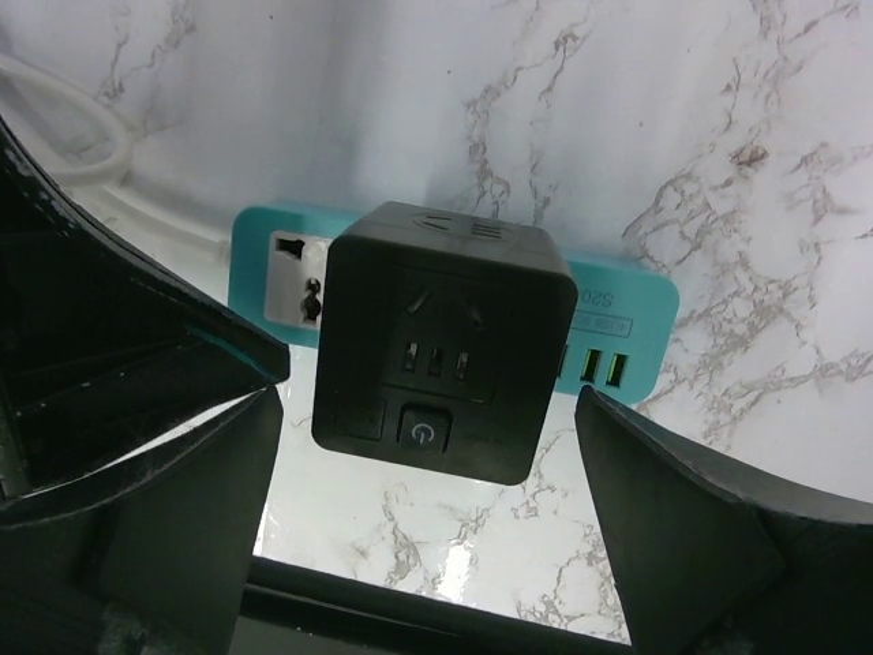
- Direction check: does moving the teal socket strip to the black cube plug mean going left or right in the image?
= left
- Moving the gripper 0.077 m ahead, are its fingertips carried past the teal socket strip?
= yes
